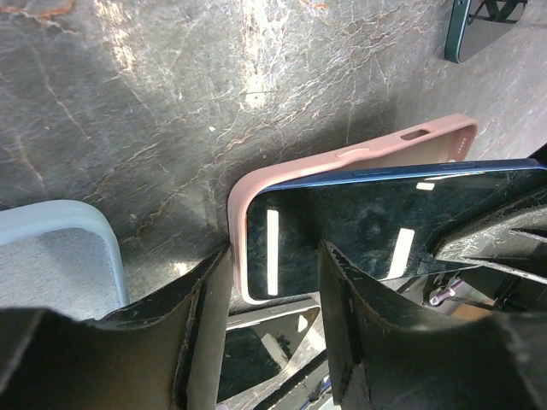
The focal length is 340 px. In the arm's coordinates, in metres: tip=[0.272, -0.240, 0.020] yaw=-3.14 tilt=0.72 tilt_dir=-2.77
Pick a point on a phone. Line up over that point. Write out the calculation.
Phone: pixel (385, 215)
Spot straight below the gripper: (274, 248)
Gap right in the picture ≈ 0.044 m
Gap up in the picture ≈ 0.010 m
Picture right, in the arm's axes = (cos(yaw), sin(yaw)) = (cos(-3.14), sin(-3.14)) = (-1.000, -0.002)
Picture up, in the arm's axes = (-sin(yaw), cos(yaw)) = (0.002, -1.000)
Move = gap right × picture right + gap up × picture up = 0.044 × (-1.000, -0.002) + 0.010 × (0.002, -1.000) = (-0.044, -0.010) m
New position = tip + move = (0.272, -0.240) + (-0.044, -0.010) = (0.228, -0.250) m
Length of the move = √((-0.044)² + (-0.010)²) = 0.045 m
Lined up before the move (within 0.02 m)? 0.045 ≥ 0.02, so no
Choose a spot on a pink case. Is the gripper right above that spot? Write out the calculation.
Pink case: pixel (443, 140)
Spot straight below the gripper: (274, 248)
Gap right in the picture ≈ 0.096 m
Gap up in the picture ≈ 0.029 m
Picture right, in the arm's axes = (cos(yaw), sin(yaw)) = (cos(-3.14), sin(-3.14)) = (-1.000, -0.002)
Picture up, in the arm's axes = (-sin(yaw), cos(yaw)) = (0.002, -1.000)
Move = gap right × picture right + gap up × picture up = 0.096 × (-1.000, -0.002) + 0.029 × (0.002, -1.000) = (-0.096, -0.029) m
New position = tip + move = (0.272, -0.240) + (-0.096, -0.029) = (0.176, -0.269) m
Length of the move = √((-0.096)² + (-0.029)²) = 0.100 m
Lined up (within 0.02 m)? 0.100 ≥ 0.02, so no
